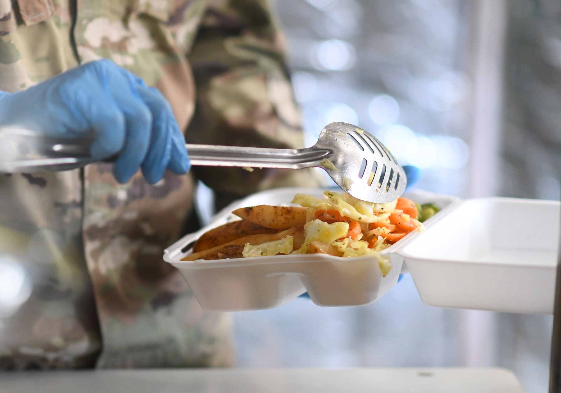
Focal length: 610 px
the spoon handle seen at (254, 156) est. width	0.6 inches.
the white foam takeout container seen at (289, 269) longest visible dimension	9.2 inches.
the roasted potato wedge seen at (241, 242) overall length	4.2 inches.
